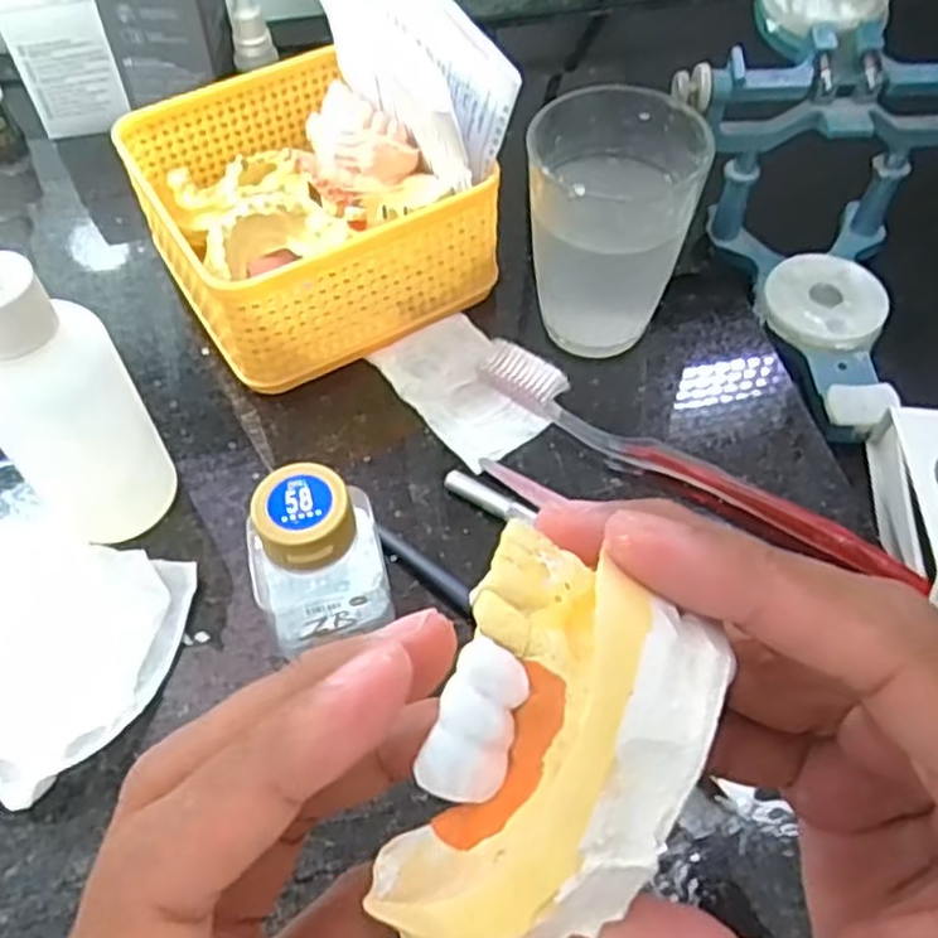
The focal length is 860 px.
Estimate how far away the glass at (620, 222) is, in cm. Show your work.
Opposite edges: (613, 83), (613, 357)
Real size ≈ 11.3 cm
Apparent size = 357 - 83 = 274 px
Distance from the camera = focal length · real size / apparent size = 860 · 11.3 / 274 = 35.5 cm
